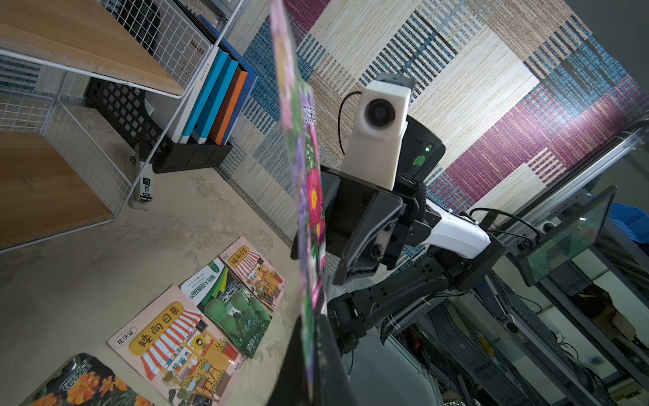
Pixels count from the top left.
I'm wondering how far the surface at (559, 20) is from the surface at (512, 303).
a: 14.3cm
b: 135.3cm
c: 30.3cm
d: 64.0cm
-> d
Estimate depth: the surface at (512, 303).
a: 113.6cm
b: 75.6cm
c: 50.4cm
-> c
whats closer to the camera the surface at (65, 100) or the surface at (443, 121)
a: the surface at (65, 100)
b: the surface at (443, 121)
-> a
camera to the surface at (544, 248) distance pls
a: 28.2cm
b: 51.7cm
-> b
